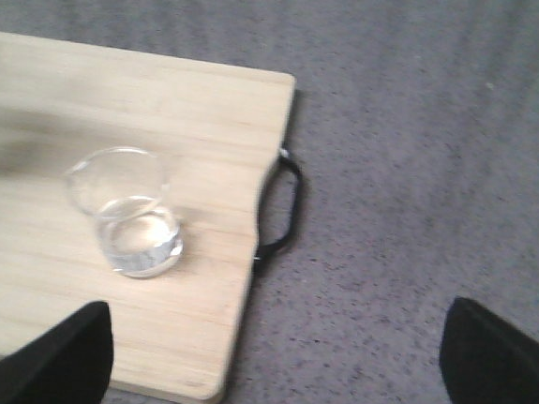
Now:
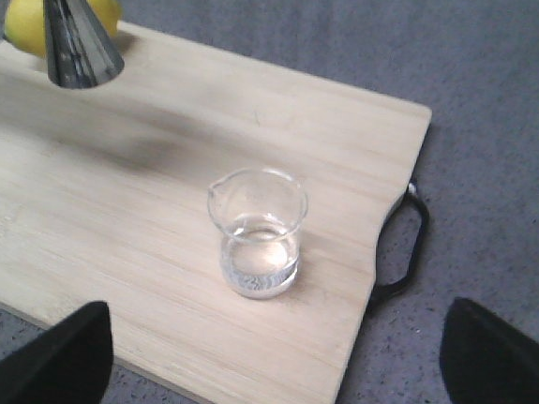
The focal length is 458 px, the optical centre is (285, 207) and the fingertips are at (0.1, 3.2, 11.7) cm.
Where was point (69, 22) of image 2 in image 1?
out of view
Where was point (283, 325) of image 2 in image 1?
[173, 297]
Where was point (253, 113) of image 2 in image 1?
[120, 102]
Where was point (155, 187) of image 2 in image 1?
[26, 188]
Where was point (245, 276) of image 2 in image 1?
[127, 257]
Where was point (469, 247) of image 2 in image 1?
[342, 199]
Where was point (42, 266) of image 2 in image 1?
out of view
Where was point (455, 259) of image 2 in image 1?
[330, 211]
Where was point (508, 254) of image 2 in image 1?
[376, 199]
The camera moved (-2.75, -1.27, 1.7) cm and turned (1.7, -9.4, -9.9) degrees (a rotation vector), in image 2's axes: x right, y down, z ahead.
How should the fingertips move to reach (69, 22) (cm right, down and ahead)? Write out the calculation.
Same point in image 1: out of view, so can't triangulate
Depth ~ 23.3 cm
Right of the camera = (x - centre x) * depth / focal length = (69 - 285) * 23.3 / 458 = -11.0 cm
Down from the camera = (y - centre y) * depth / focal length = (22 - 207) * 23.3 / 458 = -9.4 cm
Offset = (right, down, depth) - fingertips = (-11.0, -9.4, 23.3) - (0.1, 3.2, 11.7) = (-11.1, -12.6, 11.6) cm
If I closed now, would that point be between the fingertips? no
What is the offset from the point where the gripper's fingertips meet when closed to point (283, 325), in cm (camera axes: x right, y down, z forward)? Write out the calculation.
Same point in image 1: (173, 297)
Lens distortion: small
Corrected for the turn = (173, 297) rotated by (-1.7, 9.4, 9.9) degrees = (235, 295)
Parallax in x = 235 - 283 = -48 px
Pixels from centre = 235 - 285 = -50 px
Depth = (focal length * move right - pixels from centre * move ahead) / parallax = (458 * (-2.75) - (-50) * 1.7) / (-48) = (-1259.5 - (-85)) / (-48) = -1174.5 / (-48) = 24.5 cm
Right of the camera = (x - centre x) * depth / focal length = (283 - 285) * 24.5 / 458 = -0.1 cm
Down from the camera = (y - centre y) * depth / focal length = (325 - 207) * 24.5 / 458 = 6.3 cm
Offset = (right, down, depth) - fingertips = (-0.1, 6.3, 24.5) - (0.1, 3.2, 11.7) = (-0.2, 3.1, 12.8) cm
If I closed now, would that point be between the fingertips? no
